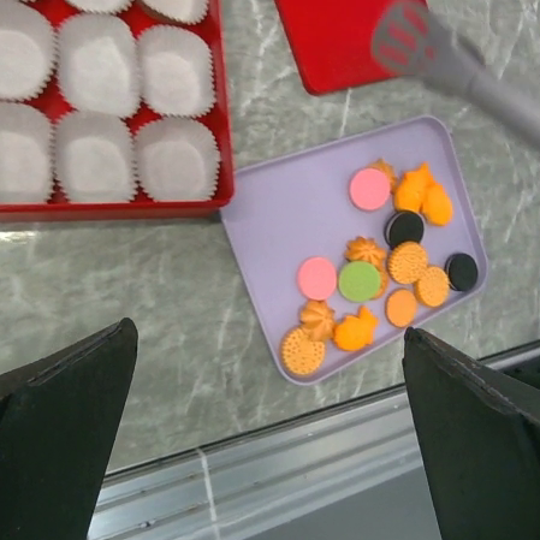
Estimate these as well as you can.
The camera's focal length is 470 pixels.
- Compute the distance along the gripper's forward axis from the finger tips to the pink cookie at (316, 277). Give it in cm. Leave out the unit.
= 22.4
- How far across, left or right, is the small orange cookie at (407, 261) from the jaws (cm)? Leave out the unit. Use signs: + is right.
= 13.3
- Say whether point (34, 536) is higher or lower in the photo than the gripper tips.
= lower
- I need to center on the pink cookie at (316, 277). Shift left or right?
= right
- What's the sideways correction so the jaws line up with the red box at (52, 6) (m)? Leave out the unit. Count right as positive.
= -0.188
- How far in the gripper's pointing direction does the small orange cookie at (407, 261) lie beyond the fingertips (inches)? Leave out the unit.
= 10.3
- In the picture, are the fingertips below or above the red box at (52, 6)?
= below
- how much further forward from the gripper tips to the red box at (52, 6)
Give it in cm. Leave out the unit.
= 32.6
